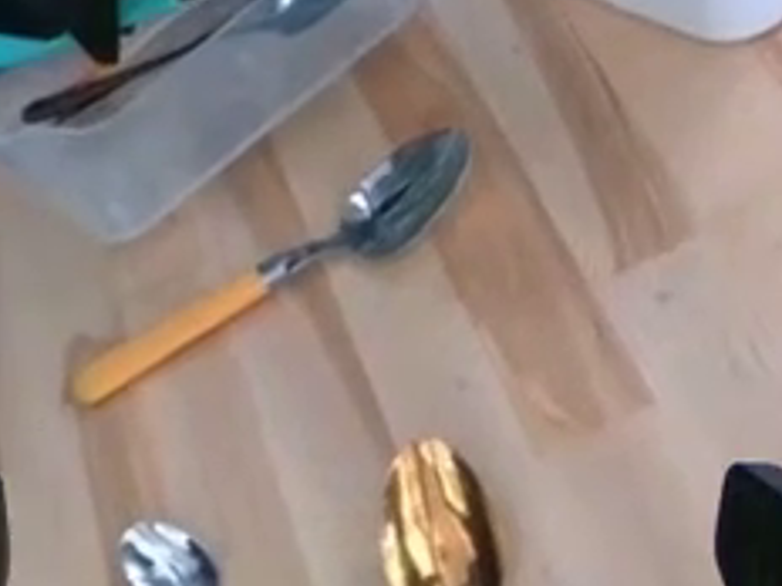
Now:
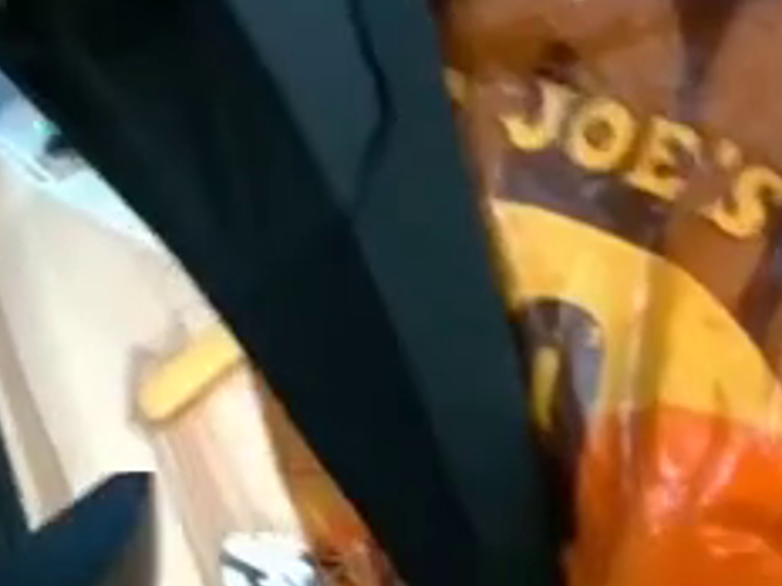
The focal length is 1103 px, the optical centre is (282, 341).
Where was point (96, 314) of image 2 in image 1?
[46, 305]
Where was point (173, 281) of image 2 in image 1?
[119, 275]
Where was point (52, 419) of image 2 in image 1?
out of view
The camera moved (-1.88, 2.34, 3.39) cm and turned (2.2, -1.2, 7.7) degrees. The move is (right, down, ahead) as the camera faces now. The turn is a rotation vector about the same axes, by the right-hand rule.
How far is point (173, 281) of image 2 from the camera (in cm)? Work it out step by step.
In image 1: (119, 275)
Lens distortion: small
Corrected for the turn = (119, 275) rotated by (-2.2, 1.2, -7.7) degrees = (138, 338)
Parallax in y = 338 − 281 = 57 px
Pixels from centre = 338 − 341 = -3 px
Depth = (focal length × move down − pixels from centre × move ahead) / parallax = (1103 × 2.34 − (-3) × 3.39) / 57 = (2581.02 − (-10.17)) / 57 = 2591.19 / 57 = 45.5 cm
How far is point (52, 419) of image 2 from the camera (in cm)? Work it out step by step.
In image 1: out of view, so can't triangulate
Depth ≈ 45.9 cm
